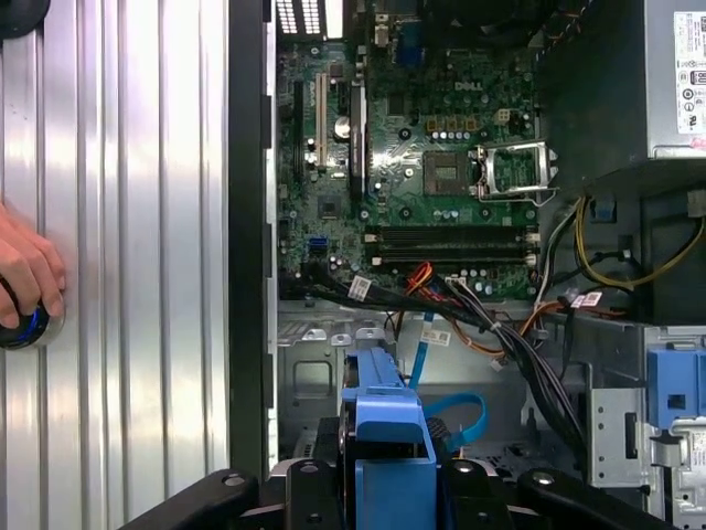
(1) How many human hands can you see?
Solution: One human hand is visible, at the left edge.
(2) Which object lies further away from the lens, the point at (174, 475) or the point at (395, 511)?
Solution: the point at (174, 475)
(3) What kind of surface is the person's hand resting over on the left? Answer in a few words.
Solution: A ribbed, silver metal surface
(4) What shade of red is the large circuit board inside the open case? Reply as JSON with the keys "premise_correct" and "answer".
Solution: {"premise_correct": false, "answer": "The circuit board is green, not red."}
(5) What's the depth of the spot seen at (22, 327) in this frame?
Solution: 38.7cm
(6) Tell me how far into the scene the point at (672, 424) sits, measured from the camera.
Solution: 25.8cm
